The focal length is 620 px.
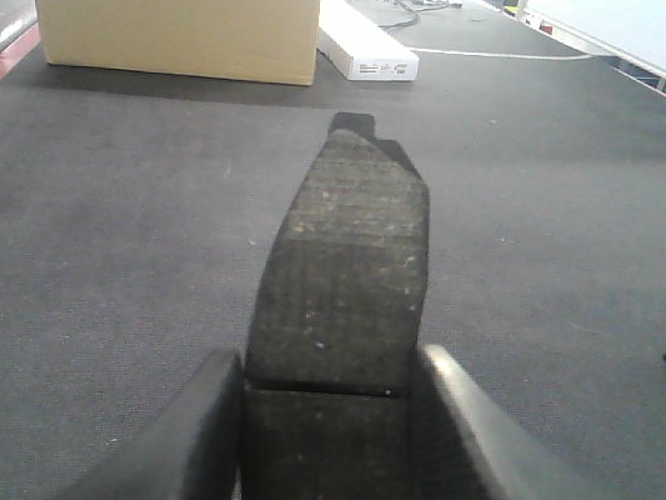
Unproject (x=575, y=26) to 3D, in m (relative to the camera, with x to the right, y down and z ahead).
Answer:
(0.681, -0.628, 1.732)

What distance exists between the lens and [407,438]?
0.115 metres

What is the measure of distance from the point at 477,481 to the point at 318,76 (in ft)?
3.749

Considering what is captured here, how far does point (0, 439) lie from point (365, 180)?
1.193 ft

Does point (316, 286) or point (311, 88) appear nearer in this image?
point (316, 286)

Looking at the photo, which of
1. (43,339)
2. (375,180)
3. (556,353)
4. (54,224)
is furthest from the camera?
(54,224)

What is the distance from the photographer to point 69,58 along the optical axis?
1.036 metres

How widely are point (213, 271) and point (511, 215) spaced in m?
0.375

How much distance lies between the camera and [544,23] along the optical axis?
74.30 inches

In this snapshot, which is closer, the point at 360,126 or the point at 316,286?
the point at 316,286

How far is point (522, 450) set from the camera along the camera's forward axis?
3.45 inches

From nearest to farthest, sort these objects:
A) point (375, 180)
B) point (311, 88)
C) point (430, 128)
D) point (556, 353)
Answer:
point (375, 180)
point (556, 353)
point (430, 128)
point (311, 88)

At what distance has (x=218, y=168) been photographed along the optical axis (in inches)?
30.48

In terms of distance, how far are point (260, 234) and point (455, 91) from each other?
0.689 meters

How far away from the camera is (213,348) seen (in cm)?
48.8

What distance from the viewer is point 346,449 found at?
11.4 cm

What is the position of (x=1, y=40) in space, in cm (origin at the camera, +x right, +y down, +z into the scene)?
(-62.0, -39.2, 114.8)

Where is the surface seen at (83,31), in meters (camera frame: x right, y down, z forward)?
(-0.414, -0.362, 1.017)

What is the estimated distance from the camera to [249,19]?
103.9 cm

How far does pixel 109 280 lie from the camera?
21.55 inches

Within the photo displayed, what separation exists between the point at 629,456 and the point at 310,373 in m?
0.409

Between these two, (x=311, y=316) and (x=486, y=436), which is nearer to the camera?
(x=486, y=436)

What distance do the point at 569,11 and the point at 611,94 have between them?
0.603 meters
